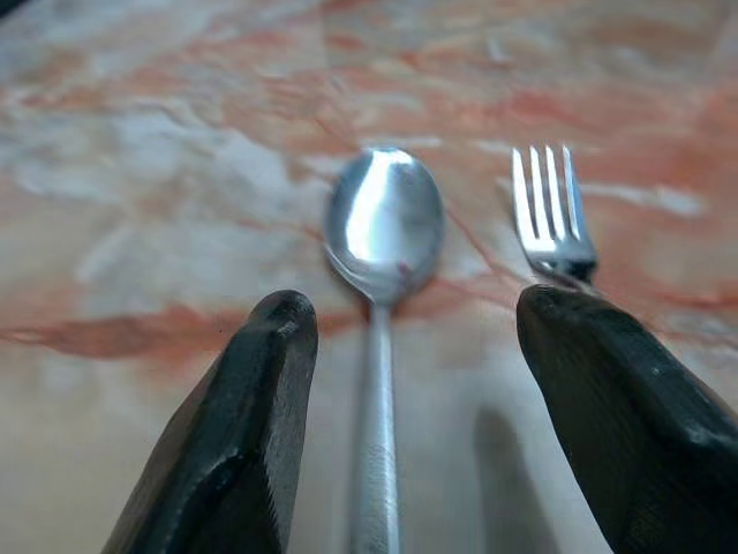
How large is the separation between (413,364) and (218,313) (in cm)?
6.1

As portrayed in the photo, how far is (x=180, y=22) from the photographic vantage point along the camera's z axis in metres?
0.319

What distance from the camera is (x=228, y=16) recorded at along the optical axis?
0.323m

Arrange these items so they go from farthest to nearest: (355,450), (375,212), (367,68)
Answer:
(367,68)
(375,212)
(355,450)

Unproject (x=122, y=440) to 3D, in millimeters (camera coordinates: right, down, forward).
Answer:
(-60, 42, 113)

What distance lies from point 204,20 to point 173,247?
0.761 feet

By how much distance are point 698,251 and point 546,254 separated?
50 millimetres

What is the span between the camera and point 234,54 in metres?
0.277

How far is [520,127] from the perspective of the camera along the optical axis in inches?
8.11

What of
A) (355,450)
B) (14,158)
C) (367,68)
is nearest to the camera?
(355,450)

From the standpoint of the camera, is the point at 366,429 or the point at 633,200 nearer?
the point at 366,429

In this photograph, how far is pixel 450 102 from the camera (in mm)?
226

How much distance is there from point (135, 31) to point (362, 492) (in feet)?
1.089

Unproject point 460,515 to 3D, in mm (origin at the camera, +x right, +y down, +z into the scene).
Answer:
(19, 52, 98)

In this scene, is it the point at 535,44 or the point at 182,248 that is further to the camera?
the point at 535,44

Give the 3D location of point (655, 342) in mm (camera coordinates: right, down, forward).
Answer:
(43, 11, 70)

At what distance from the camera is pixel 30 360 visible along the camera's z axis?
13.0 centimetres

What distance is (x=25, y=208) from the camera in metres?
0.179

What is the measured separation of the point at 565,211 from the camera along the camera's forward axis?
160 mm

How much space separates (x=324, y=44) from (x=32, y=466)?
10.13 inches

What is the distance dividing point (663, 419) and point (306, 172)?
157 millimetres

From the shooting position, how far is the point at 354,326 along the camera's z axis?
5.28 inches
